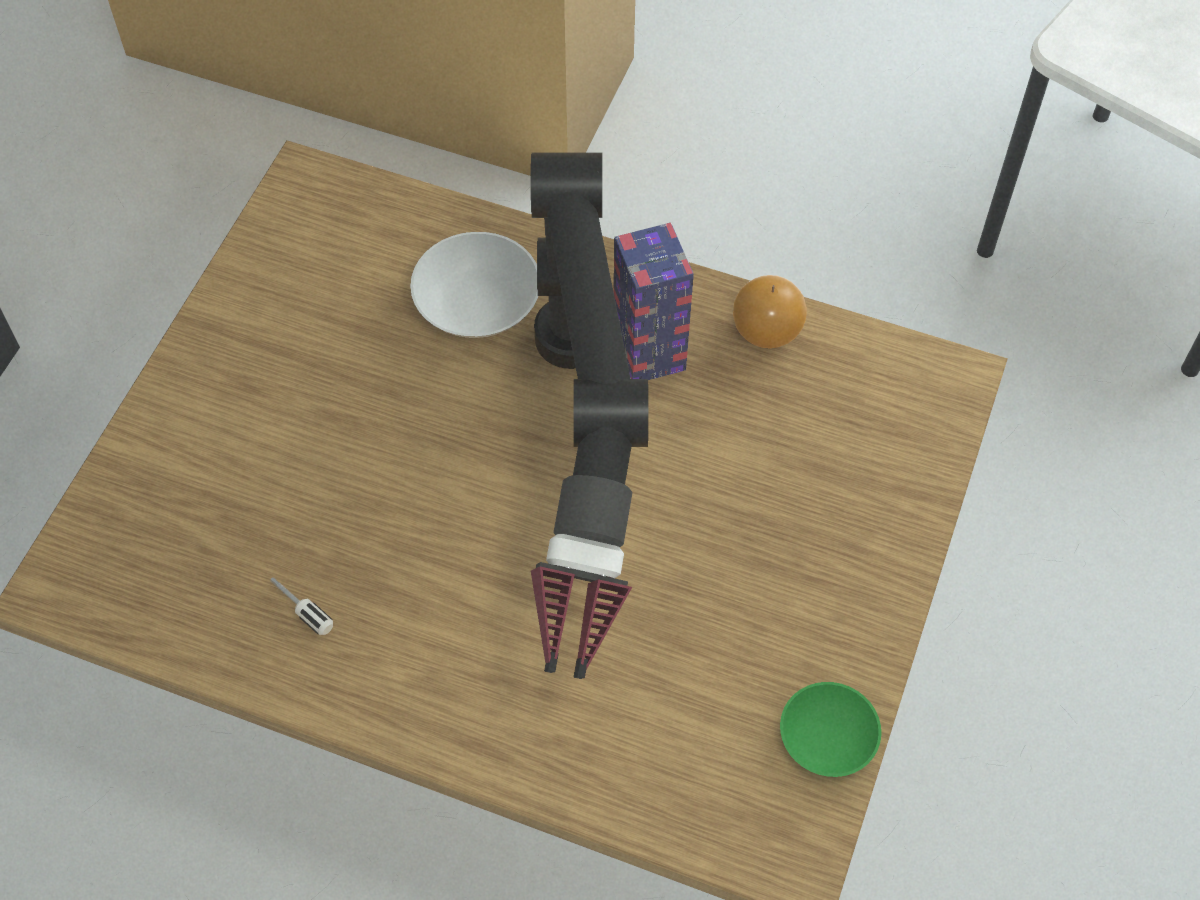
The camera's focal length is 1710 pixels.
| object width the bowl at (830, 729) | 0.10 m |
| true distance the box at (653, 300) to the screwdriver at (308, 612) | 0.49 m |
